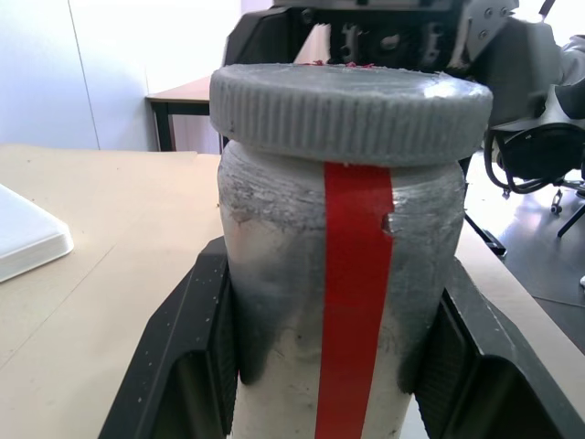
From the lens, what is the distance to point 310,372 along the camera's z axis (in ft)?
0.22

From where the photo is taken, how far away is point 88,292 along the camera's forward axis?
302mm

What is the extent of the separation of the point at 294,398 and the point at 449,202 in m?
0.05

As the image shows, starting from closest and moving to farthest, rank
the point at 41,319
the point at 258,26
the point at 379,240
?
the point at 379,240 → the point at 258,26 → the point at 41,319

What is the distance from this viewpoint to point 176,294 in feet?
0.22

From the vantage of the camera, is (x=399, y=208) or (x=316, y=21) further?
(x=316, y=21)

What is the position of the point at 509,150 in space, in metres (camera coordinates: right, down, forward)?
(0.193, -0.060, 0.318)

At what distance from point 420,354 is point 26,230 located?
38.0 cm

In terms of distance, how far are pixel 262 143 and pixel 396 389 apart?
0.05 metres

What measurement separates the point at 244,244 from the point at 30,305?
0.991 feet

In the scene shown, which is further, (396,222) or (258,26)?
(258,26)

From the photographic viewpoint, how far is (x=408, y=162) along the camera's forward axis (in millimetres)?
55

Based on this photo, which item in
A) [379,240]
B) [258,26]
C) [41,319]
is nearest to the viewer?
[379,240]

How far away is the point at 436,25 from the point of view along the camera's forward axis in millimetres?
138

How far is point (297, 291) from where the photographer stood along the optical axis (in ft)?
0.20

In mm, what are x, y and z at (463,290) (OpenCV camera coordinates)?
(33, 14, 69)

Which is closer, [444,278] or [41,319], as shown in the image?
[444,278]

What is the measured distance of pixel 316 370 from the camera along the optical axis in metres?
0.07

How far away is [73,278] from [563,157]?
1.449 ft

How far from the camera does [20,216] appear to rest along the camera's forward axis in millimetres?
358

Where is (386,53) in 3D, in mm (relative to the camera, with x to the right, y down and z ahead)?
(38, -66, 145)

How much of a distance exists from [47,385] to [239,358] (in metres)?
0.21

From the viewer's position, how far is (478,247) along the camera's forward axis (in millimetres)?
382
